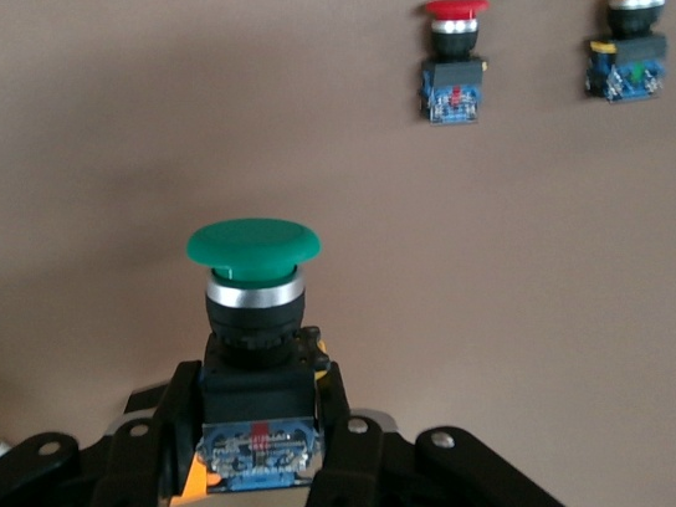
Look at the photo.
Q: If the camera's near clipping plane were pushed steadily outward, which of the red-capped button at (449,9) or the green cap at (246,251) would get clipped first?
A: the green cap
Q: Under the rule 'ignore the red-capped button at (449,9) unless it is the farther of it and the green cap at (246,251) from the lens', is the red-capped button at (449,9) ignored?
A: no
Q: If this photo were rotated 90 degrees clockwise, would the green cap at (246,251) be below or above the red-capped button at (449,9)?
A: above
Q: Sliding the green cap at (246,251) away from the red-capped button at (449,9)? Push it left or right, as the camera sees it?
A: left
